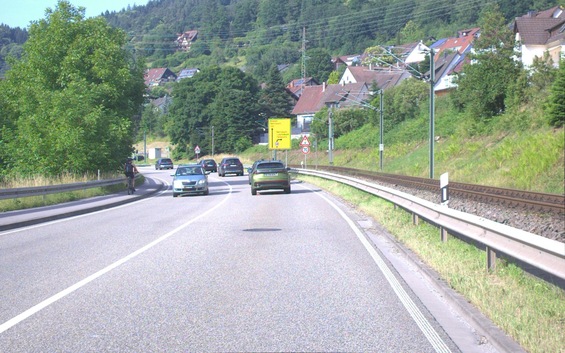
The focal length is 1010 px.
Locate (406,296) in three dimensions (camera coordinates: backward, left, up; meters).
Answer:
(-10.99, -1.37, -1.34)

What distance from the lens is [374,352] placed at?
7.90 metres

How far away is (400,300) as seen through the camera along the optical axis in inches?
420

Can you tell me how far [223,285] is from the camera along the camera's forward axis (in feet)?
39.2

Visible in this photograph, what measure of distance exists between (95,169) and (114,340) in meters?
42.0

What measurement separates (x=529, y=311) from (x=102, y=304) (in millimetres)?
4273

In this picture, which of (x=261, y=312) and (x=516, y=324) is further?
(x=261, y=312)

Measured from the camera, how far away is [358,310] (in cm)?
1007

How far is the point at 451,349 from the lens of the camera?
8.01 metres

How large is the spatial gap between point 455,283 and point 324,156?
53888 mm

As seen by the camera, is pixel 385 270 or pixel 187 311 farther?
pixel 385 270

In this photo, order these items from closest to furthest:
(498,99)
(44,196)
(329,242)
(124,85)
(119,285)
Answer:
(119,285), (329,242), (44,196), (124,85), (498,99)

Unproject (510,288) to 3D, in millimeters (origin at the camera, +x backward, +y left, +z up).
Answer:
(-10414, -2374, -1184)

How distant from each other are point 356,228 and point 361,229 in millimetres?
396

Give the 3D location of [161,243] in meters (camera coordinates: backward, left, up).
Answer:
(-18.18, 2.15, -1.26)

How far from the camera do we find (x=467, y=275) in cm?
1175

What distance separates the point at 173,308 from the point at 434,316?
101 inches

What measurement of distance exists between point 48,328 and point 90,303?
1.55m

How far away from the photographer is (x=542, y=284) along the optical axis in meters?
10.5

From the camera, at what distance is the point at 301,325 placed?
9.01 metres

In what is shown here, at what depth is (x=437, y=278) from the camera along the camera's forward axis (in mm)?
12491

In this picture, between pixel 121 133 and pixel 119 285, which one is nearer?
pixel 119 285

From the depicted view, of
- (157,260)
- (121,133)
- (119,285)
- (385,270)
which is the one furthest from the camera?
(121,133)
